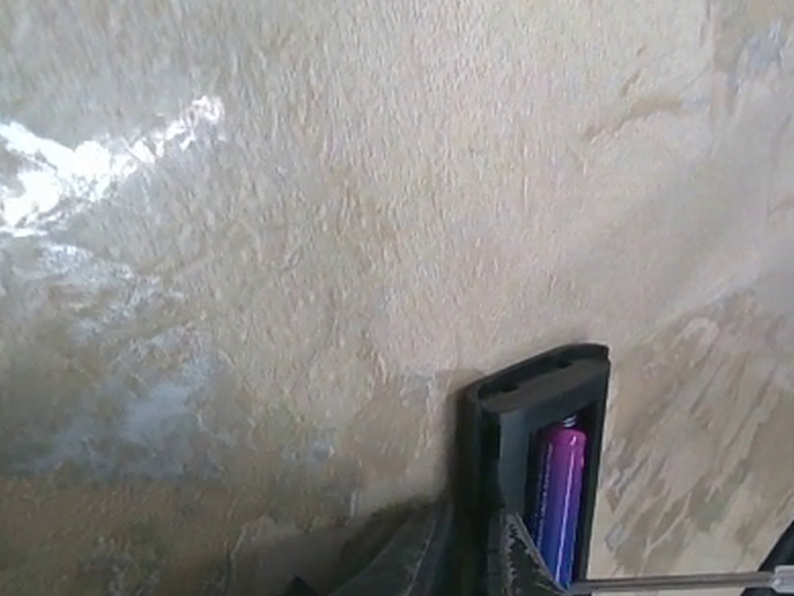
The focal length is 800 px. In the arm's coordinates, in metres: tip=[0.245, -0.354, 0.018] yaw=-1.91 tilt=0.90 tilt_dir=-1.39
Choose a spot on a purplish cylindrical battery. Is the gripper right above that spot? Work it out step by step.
Purplish cylindrical battery: pixel (556, 484)
Spot straight below the gripper: (469, 523)
Error right in the picture ≈ 0.021 m
Error up in the picture ≈ 0.001 m
Picture right, in the arm's axes = (cos(yaw), sin(yaw)) = (cos(-1.91), sin(-1.91)) = (-0.333, -0.943)
Picture up, in the arm's axes = (-sin(yaw), cos(yaw)) = (0.943, -0.333)
Move = error right * picture right + error up * picture up = 0.021 * (-0.333, -0.943) + 0.001 * (0.943, -0.333) = (-0.006, -0.020) m
New position = tip + move = (0.245, -0.354) + (-0.006, -0.020) = (0.239, -0.374) m
Length of the move = sqrt((-0.006)^2 + (-0.020)^2) = 0.021 m
Lined up (within 0.02 m)? 0.021 >= 0.02, so no
